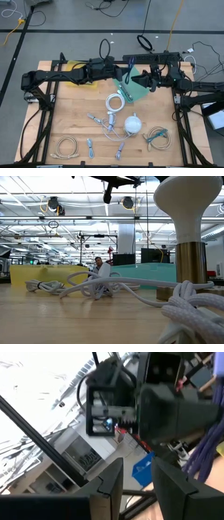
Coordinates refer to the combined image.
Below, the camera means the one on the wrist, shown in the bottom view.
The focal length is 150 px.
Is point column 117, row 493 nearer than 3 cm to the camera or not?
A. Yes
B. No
B.
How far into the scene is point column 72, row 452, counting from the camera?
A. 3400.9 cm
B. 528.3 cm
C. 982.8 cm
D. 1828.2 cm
B.
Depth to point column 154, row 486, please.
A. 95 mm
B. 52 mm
A.
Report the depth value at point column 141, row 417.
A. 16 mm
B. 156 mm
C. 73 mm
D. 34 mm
B.
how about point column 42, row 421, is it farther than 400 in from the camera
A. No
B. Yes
A.
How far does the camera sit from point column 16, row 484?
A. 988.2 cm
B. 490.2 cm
B.
